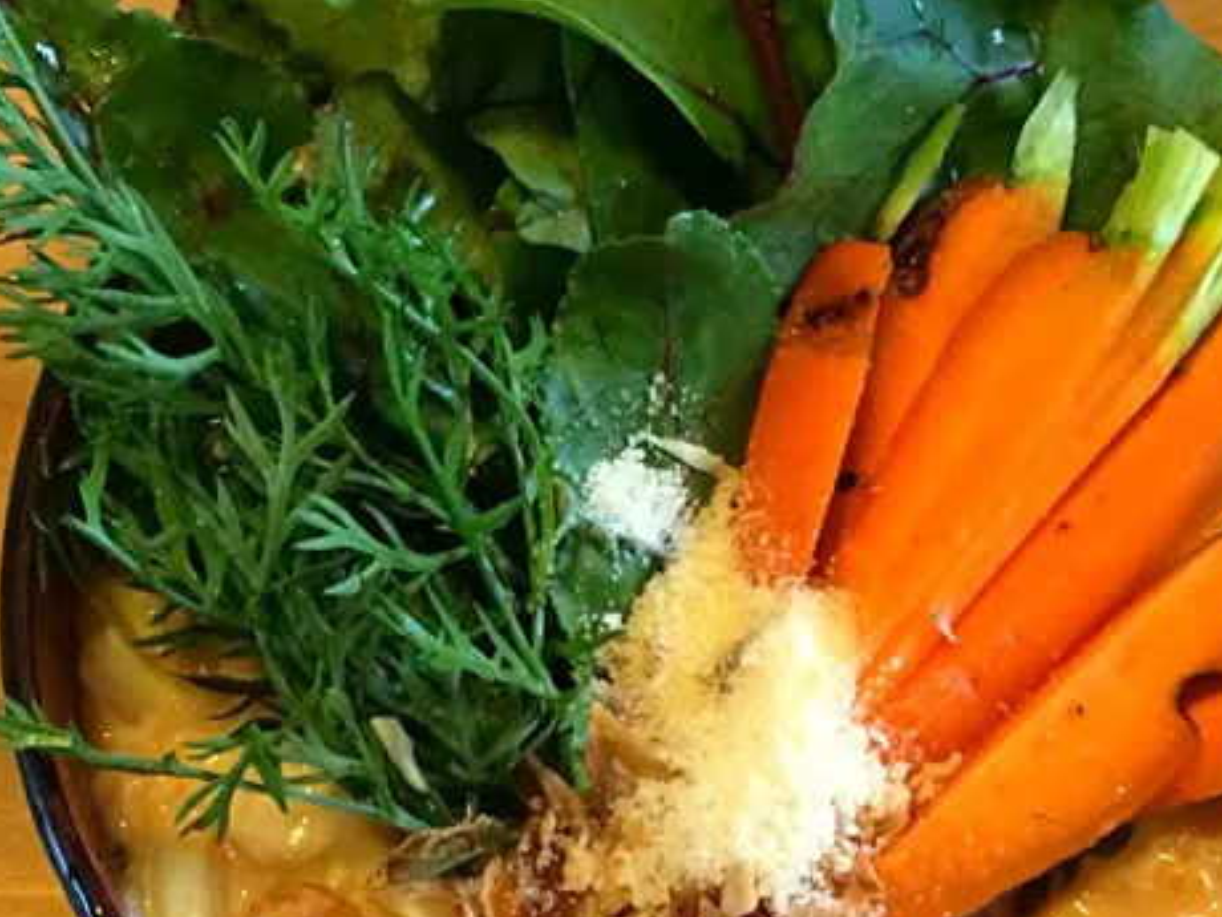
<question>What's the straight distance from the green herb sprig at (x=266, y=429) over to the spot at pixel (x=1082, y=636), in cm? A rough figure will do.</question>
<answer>Around 9 centimetres, point to point.</answer>
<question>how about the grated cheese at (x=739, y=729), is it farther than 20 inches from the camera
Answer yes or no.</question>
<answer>no</answer>
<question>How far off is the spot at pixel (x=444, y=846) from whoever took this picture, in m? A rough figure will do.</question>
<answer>The spot at pixel (x=444, y=846) sits about 0.34 metres away.</answer>
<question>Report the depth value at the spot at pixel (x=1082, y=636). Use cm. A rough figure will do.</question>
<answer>34 centimetres from the camera.</answer>
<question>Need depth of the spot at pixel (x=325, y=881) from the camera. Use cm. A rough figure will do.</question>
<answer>Maybe 35 centimetres.</answer>
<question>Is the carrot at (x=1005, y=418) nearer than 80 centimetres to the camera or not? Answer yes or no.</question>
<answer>yes</answer>
